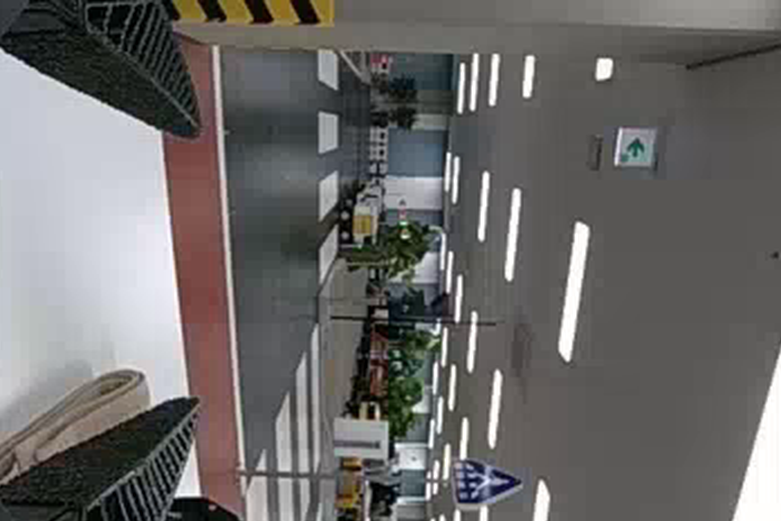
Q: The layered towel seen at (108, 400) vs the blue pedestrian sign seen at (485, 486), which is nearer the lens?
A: the layered towel
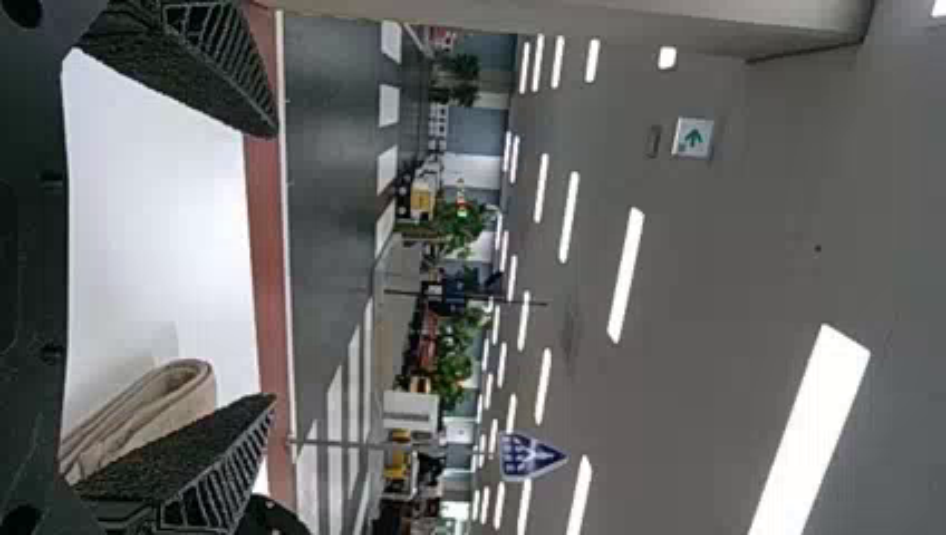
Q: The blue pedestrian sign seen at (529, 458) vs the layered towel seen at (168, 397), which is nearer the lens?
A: the layered towel
